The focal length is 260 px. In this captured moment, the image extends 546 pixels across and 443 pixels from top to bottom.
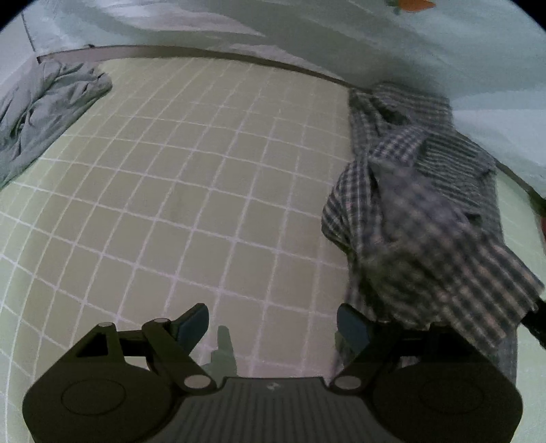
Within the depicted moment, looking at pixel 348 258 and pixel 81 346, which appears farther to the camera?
pixel 348 258

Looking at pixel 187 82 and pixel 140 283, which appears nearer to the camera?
pixel 140 283

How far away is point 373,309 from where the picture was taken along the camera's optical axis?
0.626ft

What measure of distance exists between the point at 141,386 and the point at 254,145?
0.28 meters

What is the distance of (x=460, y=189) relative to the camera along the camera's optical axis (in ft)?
0.90

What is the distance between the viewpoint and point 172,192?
234 mm

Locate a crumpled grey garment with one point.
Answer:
(44, 112)

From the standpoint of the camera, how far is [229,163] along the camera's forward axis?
10.45 inches

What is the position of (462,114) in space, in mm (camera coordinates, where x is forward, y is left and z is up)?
(353, -358, 233)

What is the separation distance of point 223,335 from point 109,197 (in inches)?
7.03

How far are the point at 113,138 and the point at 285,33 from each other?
12.49 inches

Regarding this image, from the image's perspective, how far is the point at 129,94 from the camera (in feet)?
1.00

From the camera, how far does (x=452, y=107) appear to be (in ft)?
1.16

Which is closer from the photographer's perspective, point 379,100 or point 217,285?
point 217,285

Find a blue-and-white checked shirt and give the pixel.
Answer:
[426,211]

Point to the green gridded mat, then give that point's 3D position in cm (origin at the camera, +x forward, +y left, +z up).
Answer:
[191, 190], at (24.0, 8.6, 4.3)

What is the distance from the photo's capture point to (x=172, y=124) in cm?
28.1

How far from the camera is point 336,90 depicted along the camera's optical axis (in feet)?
1.29

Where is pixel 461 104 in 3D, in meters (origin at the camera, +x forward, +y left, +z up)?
(0.339, -0.349, 0.246)

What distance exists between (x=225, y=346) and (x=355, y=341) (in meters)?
0.11
